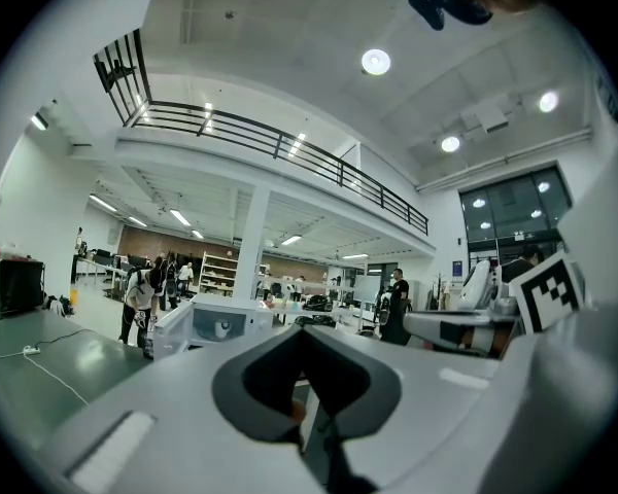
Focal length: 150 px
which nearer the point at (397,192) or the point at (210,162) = point at (210,162)
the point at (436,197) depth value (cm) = 451
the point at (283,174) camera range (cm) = 204
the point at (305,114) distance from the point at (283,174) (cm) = 322
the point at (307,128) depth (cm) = 412
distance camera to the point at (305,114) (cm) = 370
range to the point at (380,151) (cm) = 366
